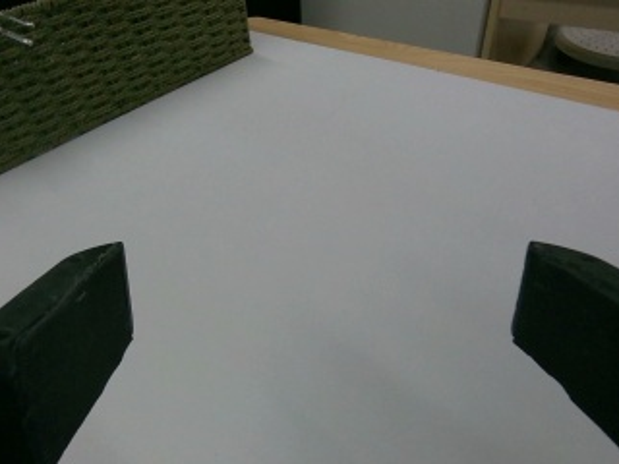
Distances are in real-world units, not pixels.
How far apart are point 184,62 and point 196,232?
0.855ft

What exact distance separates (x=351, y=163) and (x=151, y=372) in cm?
21.0

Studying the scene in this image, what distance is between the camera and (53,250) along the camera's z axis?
0.288m

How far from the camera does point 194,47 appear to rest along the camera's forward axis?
461 millimetres

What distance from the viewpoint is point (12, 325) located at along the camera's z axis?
2.34 inches

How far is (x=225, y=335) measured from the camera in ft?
0.744

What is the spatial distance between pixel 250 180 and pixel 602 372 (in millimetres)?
279

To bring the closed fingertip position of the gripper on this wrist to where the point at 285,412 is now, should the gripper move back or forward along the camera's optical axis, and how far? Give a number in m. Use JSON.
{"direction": "forward", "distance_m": 0.082}

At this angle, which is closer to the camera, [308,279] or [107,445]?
[107,445]

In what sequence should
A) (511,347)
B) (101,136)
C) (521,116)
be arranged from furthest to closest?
(101,136), (521,116), (511,347)

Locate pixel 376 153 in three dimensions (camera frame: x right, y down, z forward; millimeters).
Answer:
(53, -63, 342)

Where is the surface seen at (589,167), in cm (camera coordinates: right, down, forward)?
(19.6, -4.6, 30.7)

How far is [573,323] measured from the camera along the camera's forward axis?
3.18 inches

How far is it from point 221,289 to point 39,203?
19.3 centimetres

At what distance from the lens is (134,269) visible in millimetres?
269

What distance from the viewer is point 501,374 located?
201mm

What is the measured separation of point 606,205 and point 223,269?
24.6 cm

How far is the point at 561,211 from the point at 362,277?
0.138 m

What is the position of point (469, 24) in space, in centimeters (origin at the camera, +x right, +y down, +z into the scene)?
(50.9, -66.7, 137.3)

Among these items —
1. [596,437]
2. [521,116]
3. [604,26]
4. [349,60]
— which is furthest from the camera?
[604,26]

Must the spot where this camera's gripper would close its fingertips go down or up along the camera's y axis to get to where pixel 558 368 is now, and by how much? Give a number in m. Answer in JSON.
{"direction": "down", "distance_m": 0.021}

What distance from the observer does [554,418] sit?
0.185 metres

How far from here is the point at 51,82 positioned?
0.366 metres

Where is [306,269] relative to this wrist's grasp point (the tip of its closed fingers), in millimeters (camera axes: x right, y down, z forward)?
(-4, 17, 145)

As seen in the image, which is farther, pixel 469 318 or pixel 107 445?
pixel 469 318

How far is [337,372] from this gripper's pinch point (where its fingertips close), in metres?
0.114

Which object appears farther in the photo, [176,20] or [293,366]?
[176,20]
